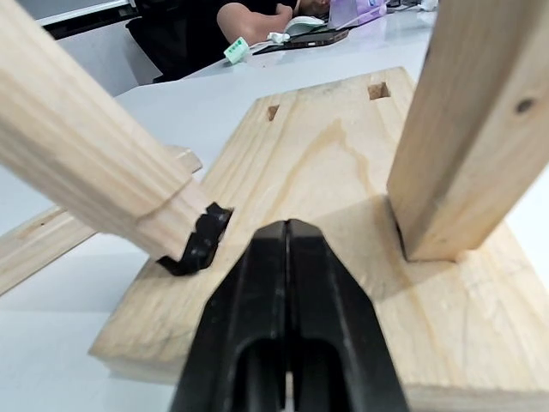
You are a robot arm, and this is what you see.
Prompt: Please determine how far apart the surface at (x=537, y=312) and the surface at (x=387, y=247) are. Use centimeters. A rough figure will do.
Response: Approx. 4 cm.

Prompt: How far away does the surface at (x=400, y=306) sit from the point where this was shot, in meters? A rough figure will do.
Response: Approx. 0.08 m.

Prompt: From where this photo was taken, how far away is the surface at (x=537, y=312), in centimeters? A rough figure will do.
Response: Approx. 7 cm.

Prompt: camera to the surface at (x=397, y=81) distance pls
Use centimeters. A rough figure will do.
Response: Approx. 20 cm.

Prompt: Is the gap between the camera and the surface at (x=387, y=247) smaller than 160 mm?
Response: Yes.

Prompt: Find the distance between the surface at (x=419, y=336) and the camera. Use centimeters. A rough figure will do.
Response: Approx. 7 cm.

